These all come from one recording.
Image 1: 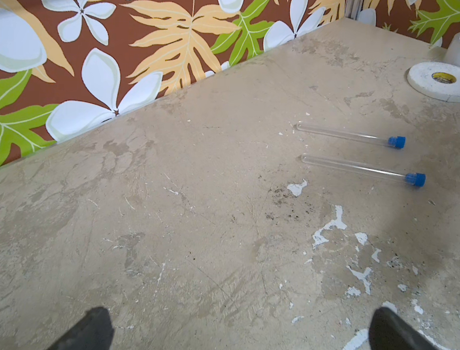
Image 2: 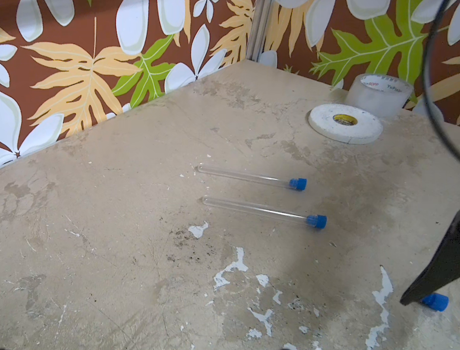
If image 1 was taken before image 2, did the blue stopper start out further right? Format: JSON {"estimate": "yes"}
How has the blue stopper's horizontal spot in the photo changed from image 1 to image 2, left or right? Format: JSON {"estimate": "left"}
